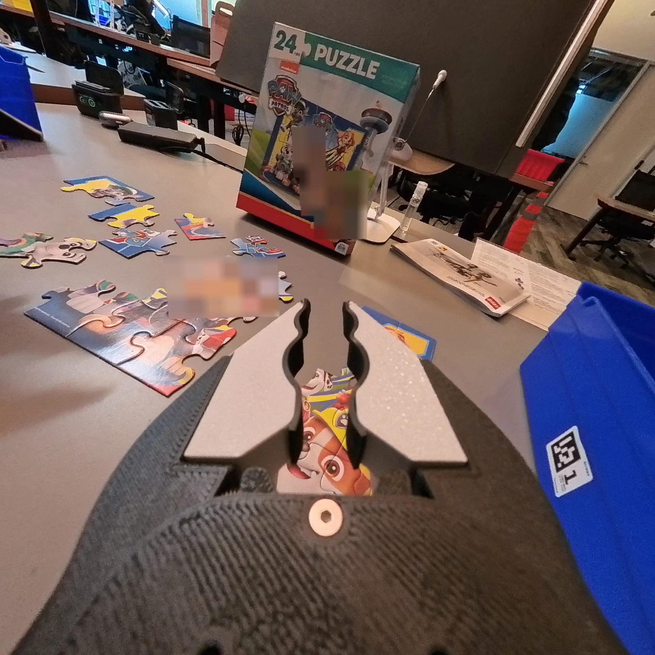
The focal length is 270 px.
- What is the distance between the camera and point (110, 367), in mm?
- 188 mm
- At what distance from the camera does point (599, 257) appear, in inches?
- 142.3 in
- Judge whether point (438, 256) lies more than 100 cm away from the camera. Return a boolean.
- false
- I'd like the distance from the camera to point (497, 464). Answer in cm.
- 6.2 cm
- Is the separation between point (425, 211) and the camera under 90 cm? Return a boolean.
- false
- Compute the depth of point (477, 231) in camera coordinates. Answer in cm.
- 194.2 cm
